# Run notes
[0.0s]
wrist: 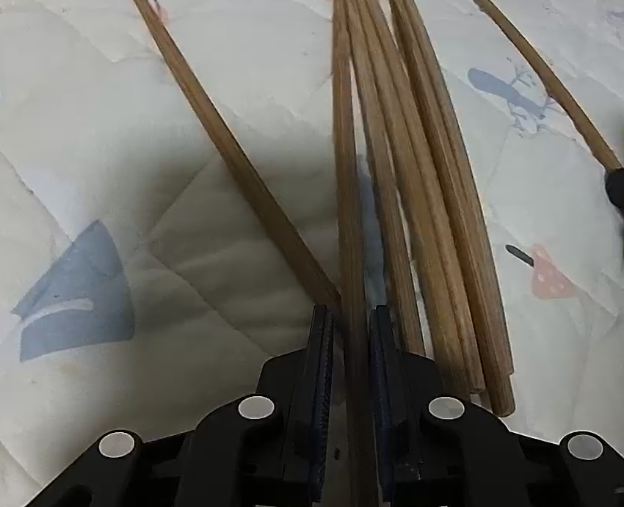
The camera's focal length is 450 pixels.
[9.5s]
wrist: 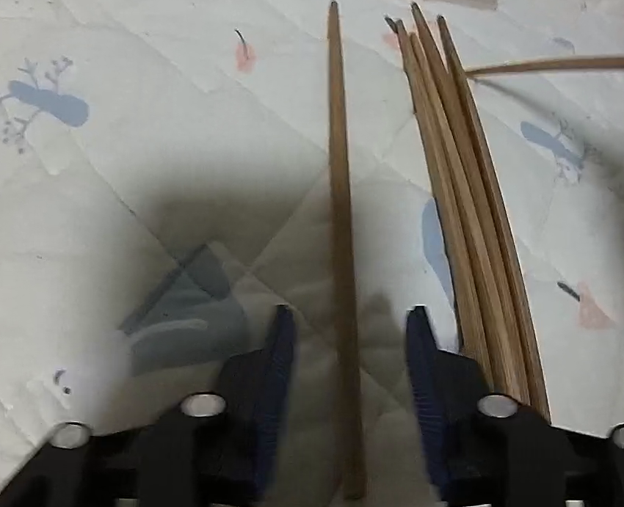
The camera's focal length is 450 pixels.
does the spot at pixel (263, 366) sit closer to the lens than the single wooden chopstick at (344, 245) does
yep
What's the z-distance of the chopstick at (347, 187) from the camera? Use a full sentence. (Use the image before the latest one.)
The chopstick at (347, 187) appears at a camera distance of 15.4 cm.
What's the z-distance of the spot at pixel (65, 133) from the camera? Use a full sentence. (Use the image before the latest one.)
As far as I can tell, the spot at pixel (65, 133) is 14.5 cm from the camera.
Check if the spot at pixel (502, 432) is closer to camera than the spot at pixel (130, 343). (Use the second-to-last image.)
yep
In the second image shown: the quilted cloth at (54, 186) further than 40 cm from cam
nope
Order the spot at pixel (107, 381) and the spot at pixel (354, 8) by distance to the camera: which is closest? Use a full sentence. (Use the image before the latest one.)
Checking the spot at pixel (107, 381) against the spot at pixel (354, 8), the one with less depth is the spot at pixel (107, 381).
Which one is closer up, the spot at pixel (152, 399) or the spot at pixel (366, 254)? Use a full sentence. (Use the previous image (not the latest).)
Looking at the spot at pixel (152, 399) and the spot at pixel (366, 254), the camera sits closer to the spot at pixel (152, 399).
